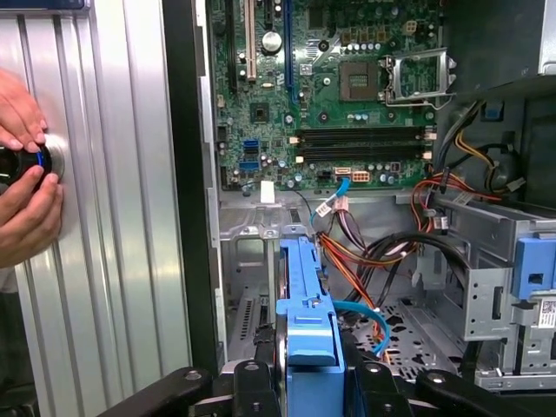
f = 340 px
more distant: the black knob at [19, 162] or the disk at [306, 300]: black knob
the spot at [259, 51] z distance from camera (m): 0.368
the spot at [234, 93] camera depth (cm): 37.6
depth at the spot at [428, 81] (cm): 37.3
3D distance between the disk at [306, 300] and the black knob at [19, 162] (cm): 36.9
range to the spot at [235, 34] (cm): 36.2
